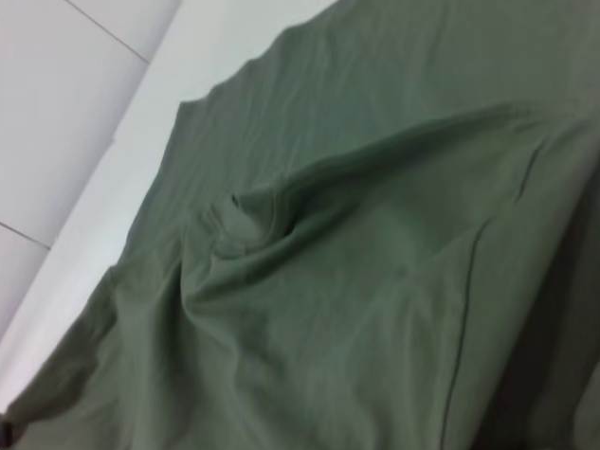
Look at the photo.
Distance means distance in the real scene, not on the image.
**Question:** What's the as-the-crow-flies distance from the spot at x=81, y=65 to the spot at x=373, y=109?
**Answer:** 792 millimetres

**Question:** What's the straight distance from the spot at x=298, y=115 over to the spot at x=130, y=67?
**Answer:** 703 millimetres

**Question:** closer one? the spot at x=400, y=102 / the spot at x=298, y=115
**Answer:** the spot at x=400, y=102

